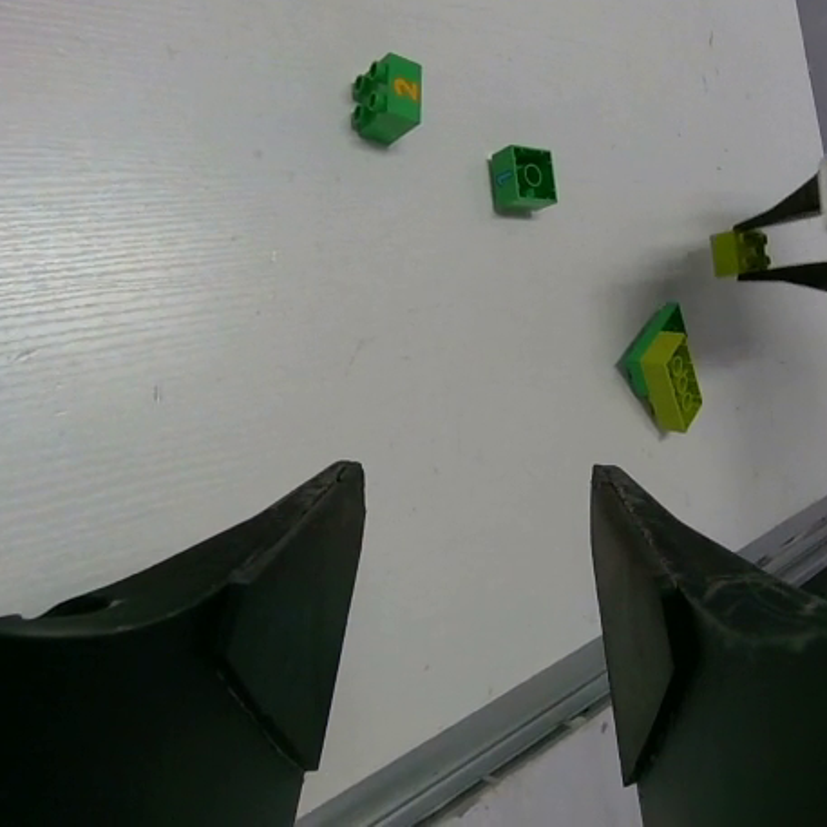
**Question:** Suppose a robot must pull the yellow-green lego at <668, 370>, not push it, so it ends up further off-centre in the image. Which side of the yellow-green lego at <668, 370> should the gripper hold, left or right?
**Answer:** right

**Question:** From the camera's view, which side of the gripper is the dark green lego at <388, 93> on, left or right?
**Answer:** left

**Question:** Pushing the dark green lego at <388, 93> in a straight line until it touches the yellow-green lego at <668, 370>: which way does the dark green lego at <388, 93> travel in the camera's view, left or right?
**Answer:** right

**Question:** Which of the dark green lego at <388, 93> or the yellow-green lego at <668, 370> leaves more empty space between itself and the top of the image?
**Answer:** the yellow-green lego

